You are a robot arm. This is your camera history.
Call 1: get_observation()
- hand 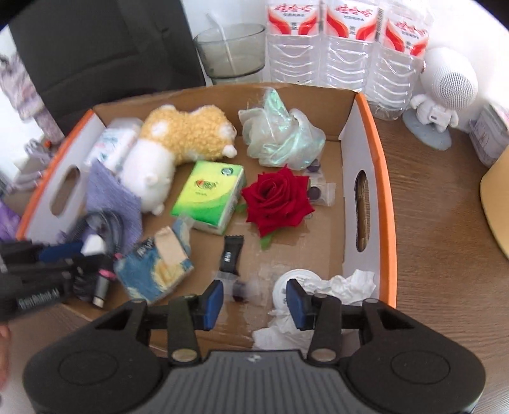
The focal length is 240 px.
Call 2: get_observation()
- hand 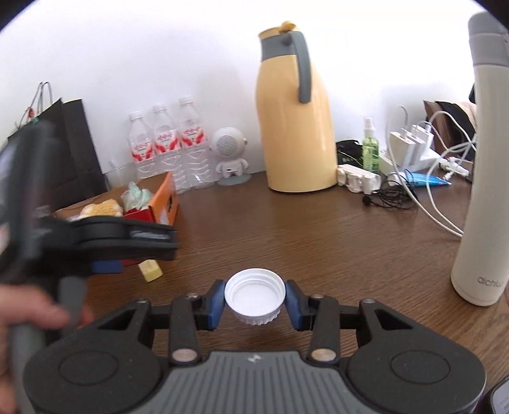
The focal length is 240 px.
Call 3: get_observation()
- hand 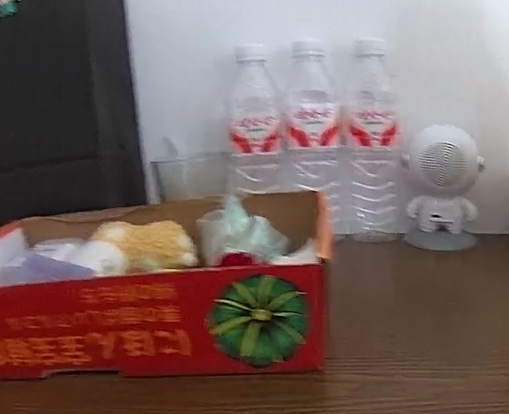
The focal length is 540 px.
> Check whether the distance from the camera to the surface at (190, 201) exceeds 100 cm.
No
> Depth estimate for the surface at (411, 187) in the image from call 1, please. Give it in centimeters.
Approx. 21.1 cm
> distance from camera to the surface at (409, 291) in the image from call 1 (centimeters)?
Approx. 16.8 cm
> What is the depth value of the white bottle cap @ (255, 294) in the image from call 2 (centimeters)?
Approx. 13.2 cm
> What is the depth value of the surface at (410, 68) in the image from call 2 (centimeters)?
Approx. 51.3 cm
